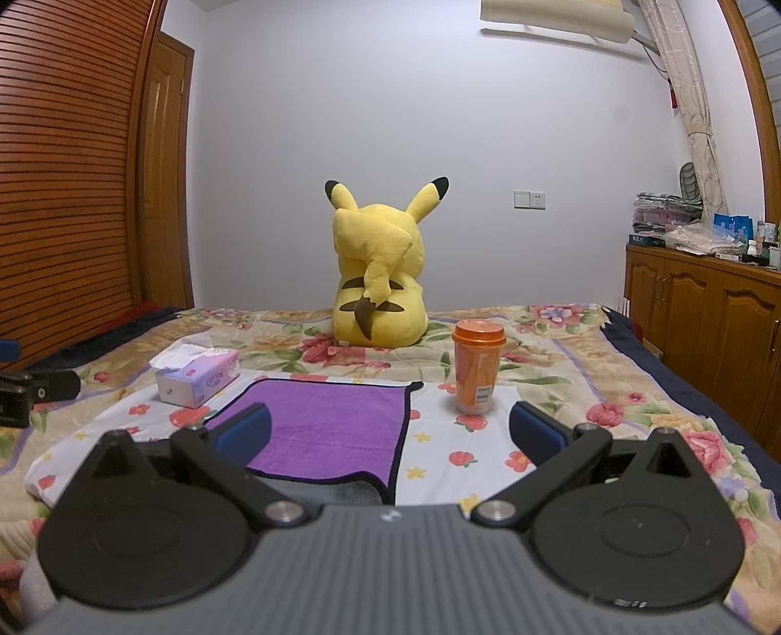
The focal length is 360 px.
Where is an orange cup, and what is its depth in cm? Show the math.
Position in the image: (477, 374)
Edges: (478, 319), (478, 415)
Size in the image = 415 − 319 = 96 px
True size ≈ 14.7 cm
Depth = focal length × true size / size in the image = 360 × 14.7 / 96 = 55.1 cm
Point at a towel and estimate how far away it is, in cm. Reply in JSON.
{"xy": [332, 430], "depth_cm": 48.8}
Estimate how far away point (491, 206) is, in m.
1.730
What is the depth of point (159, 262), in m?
1.687
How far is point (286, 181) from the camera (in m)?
1.805
